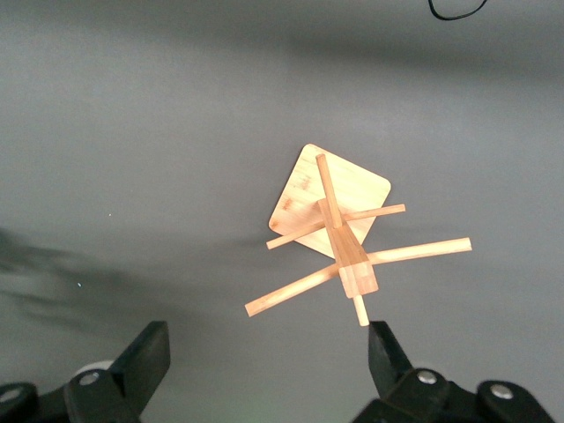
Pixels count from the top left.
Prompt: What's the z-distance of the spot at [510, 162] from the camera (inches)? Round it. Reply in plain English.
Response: From the lens, the spot at [510, 162] is about 22 in away.

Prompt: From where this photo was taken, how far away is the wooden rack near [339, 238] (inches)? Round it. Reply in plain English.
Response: Seen from the camera, the wooden rack near [339, 238] lies at a depth of 13 in.

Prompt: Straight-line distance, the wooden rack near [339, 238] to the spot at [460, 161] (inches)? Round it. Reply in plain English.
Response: The distance from the wooden rack near [339, 238] to the spot at [460, 161] is 14 in.

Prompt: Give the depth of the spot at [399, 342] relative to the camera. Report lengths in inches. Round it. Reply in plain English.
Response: The estimated depth of the spot at [399, 342] from the camera is 25 in.

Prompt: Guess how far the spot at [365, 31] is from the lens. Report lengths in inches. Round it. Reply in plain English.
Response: Looking through the camera, the spot at [365, 31] is about 21 in away.

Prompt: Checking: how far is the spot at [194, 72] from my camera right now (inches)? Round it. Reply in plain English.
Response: The spot at [194, 72] lies at roughly 22 in from the camera.

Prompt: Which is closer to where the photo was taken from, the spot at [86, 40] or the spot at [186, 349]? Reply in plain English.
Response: Between the spot at [186, 349] and the spot at [86, 40], the nearer to the camera turns out to be the spot at [86, 40].

